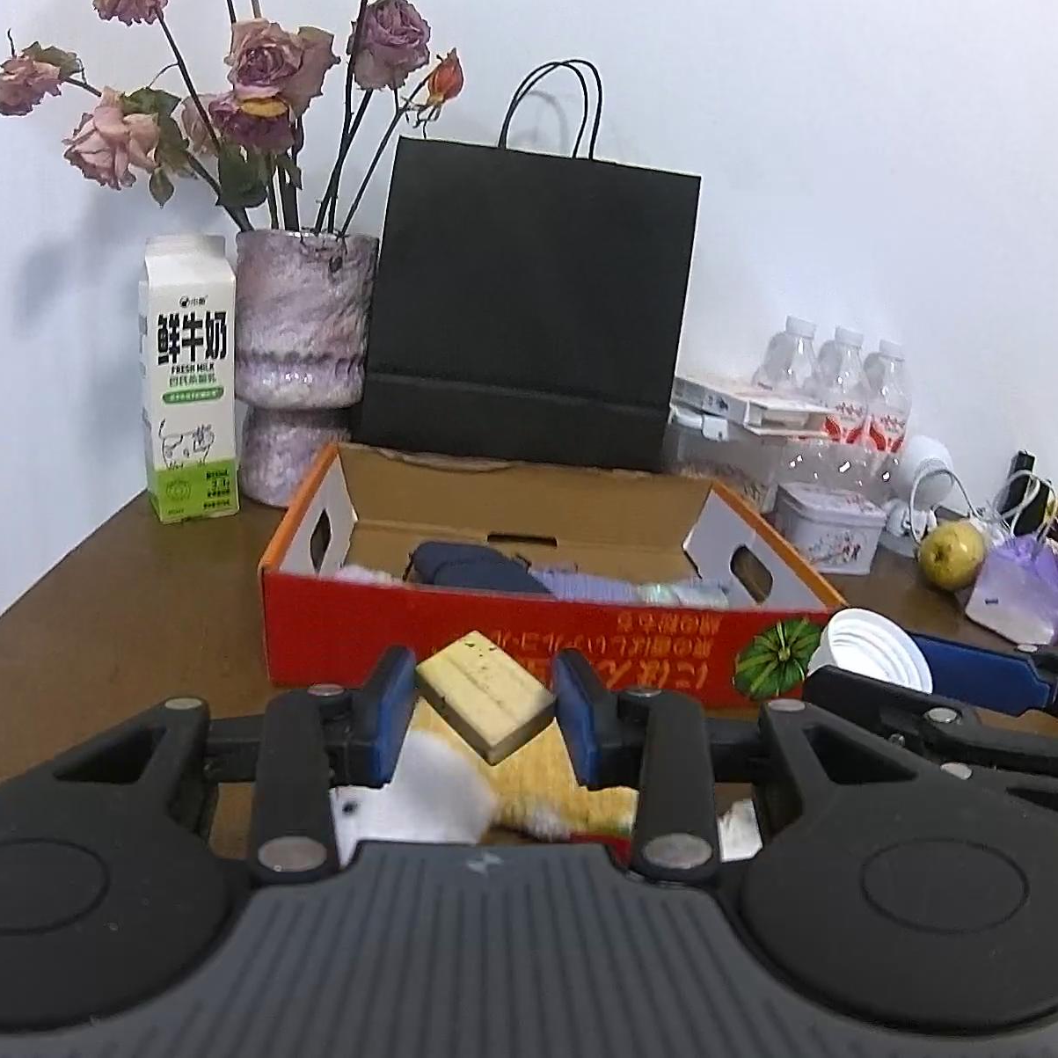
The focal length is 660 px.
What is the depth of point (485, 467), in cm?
52.8
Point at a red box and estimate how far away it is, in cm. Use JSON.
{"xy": [365, 507], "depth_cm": 53.5}
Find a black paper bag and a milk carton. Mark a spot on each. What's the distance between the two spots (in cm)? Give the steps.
Black paper bag: at (531, 278), depth ≈ 50.4 cm
Milk carton: at (189, 289), depth ≈ 45.0 cm
Gap across the image ≈ 26.5 cm
Depth gap = 50.4 − 45.0 = 5.4 cm
Total distance = √(gap across the image² + depth gap²) = √(26.5² + 5.4²) = 27.0 cm
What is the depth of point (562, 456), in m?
0.55
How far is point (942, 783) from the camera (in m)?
0.06
